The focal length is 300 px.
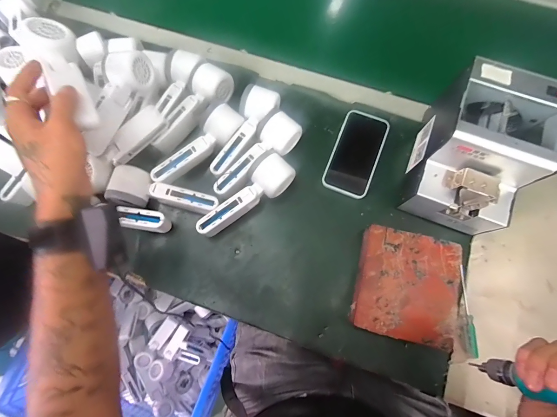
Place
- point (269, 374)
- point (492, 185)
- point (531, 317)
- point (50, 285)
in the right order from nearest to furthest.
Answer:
point (50, 285) < point (492, 185) < point (531, 317) < point (269, 374)

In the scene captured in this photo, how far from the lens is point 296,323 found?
0.429 metres

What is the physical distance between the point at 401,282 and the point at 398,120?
268mm

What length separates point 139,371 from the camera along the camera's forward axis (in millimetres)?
872

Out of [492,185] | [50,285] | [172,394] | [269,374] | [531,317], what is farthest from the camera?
[172,394]

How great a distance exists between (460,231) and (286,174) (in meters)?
0.280

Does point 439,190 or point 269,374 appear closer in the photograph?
point 439,190

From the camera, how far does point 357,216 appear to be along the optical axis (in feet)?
1.535

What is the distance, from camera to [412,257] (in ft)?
1.358

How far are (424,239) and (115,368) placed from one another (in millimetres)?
422

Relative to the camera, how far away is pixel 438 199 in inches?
15.60

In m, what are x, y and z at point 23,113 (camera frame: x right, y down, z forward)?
(-0.272, -0.102, 0.317)

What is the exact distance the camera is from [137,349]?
0.886 metres

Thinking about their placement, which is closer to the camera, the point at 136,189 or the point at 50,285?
the point at 50,285

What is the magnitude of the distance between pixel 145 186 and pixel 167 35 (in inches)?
12.42

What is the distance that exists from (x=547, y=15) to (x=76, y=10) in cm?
96.0

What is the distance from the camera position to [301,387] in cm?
52.7

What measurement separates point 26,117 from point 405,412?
0.695 metres

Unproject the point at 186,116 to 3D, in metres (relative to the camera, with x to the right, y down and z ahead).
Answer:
(-0.146, -0.146, 0.473)

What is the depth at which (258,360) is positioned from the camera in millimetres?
545

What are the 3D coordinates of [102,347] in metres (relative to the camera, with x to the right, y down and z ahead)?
(-0.192, 0.152, 0.325)

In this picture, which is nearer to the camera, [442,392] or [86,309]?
[86,309]

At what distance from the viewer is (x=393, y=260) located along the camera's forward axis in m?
0.413
